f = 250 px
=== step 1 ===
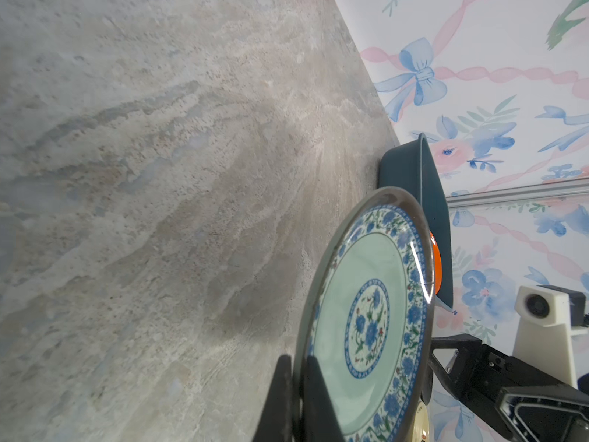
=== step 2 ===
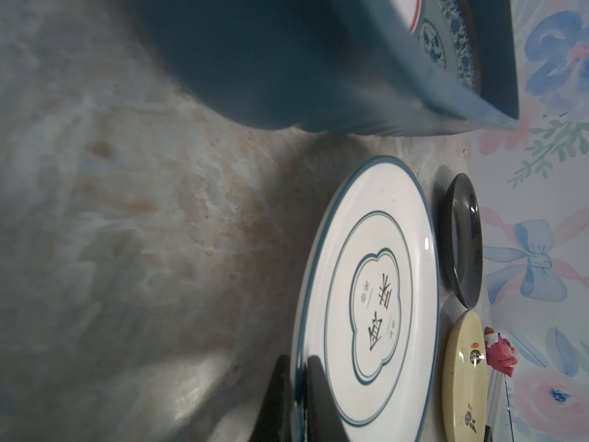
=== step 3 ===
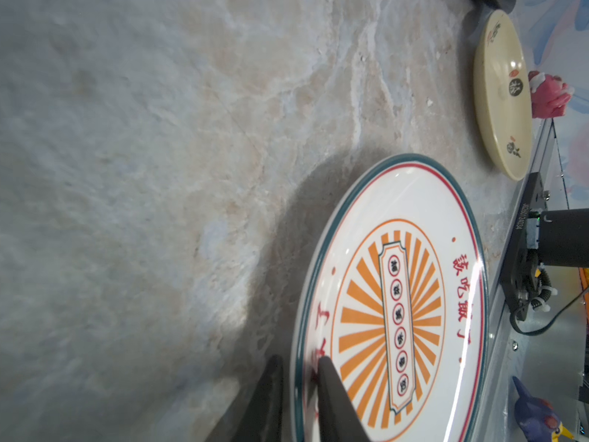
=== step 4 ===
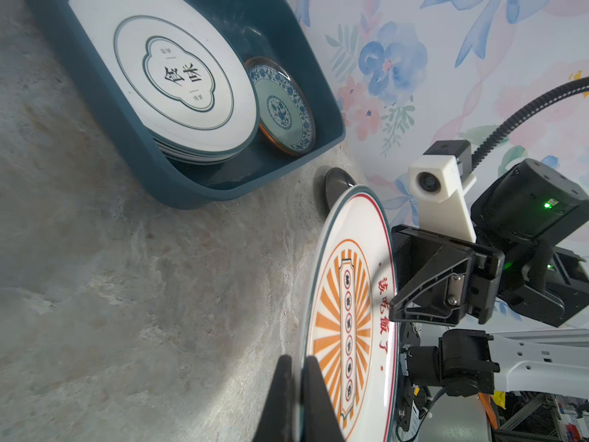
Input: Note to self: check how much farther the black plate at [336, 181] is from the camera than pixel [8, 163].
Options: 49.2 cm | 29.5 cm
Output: 29.5 cm
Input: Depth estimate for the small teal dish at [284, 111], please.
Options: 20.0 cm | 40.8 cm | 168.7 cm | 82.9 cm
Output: 40.8 cm
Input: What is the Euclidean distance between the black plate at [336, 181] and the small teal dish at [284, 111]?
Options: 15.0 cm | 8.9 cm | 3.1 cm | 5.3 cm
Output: 15.0 cm
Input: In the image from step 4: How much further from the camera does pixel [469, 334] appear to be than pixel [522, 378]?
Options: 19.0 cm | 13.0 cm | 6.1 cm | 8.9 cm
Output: 6.1 cm
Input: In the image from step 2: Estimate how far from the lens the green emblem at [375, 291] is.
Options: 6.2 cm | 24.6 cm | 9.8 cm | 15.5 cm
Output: 15.5 cm
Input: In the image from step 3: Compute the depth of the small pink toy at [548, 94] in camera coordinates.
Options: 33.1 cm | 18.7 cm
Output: 33.1 cm
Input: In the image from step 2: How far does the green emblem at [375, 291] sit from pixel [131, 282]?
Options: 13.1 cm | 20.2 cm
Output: 13.1 cm
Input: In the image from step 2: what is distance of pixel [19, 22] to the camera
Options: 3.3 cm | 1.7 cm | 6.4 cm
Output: 6.4 cm
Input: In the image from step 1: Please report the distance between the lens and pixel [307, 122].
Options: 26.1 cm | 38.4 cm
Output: 26.1 cm
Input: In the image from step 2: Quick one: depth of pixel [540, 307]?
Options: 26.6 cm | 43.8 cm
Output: 43.8 cm
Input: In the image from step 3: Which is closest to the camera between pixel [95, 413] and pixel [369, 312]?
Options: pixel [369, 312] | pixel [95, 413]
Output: pixel [95, 413]
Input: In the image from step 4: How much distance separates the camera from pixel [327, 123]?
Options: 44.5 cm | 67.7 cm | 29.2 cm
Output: 44.5 cm
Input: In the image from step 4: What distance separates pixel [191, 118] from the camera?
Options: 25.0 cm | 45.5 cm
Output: 25.0 cm
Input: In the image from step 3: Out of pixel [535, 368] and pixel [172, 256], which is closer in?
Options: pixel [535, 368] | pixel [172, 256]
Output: pixel [172, 256]
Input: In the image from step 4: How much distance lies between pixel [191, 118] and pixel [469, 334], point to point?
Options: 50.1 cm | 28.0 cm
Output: 50.1 cm
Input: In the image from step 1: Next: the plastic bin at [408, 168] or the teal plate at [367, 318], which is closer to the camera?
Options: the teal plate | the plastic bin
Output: the teal plate
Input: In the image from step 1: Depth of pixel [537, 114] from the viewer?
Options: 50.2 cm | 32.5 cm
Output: 50.2 cm
